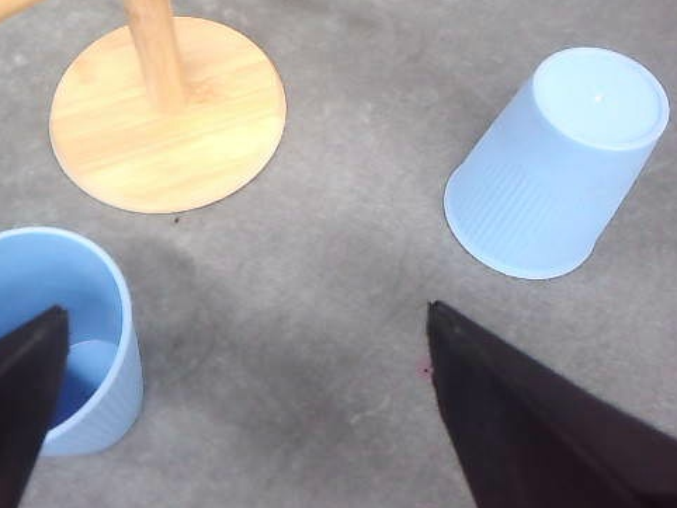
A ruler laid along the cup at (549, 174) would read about 12.5 centimetres.
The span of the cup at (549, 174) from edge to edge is 6.7 centimetres.
